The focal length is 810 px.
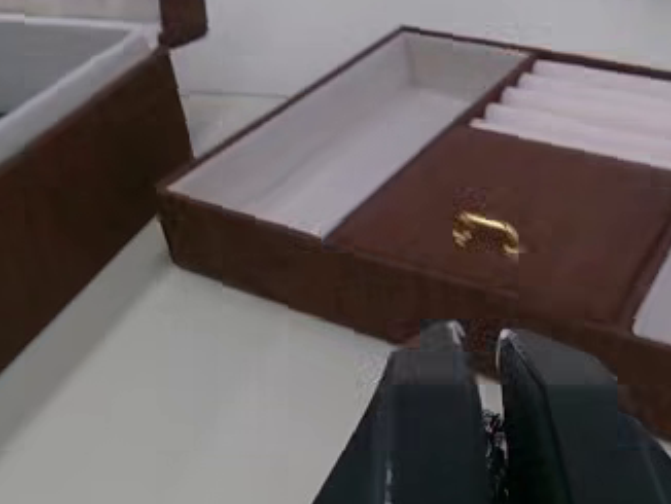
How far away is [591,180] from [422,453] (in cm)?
18.3

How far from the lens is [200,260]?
254 millimetres

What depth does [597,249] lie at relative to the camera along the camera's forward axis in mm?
203

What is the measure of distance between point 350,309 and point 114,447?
0.07m

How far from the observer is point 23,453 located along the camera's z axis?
204mm

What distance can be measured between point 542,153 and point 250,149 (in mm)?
96

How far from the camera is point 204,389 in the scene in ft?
0.71

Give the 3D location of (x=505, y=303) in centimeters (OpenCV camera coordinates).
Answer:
(4.1, 1.3, 19.2)

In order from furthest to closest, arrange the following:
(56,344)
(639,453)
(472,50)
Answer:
1. (472,50)
2. (56,344)
3. (639,453)

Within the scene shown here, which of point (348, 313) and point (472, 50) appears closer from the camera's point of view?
point (348, 313)

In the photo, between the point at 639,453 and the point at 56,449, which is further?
the point at 56,449

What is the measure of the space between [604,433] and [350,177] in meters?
0.23

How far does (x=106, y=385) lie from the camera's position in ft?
0.73

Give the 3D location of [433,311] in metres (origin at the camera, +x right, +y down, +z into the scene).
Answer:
(0.025, 0.016, 0.207)

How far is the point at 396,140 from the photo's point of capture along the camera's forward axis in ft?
1.04

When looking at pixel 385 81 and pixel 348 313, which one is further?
pixel 385 81

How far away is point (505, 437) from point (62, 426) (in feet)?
0.50

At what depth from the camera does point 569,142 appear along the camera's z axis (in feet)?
0.85

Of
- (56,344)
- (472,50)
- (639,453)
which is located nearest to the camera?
(639,453)

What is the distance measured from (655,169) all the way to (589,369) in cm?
17.2

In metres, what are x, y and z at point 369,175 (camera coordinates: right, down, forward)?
(0.013, -0.027, 0.294)

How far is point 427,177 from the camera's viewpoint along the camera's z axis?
241 millimetres

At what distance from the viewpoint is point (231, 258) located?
9.62 inches
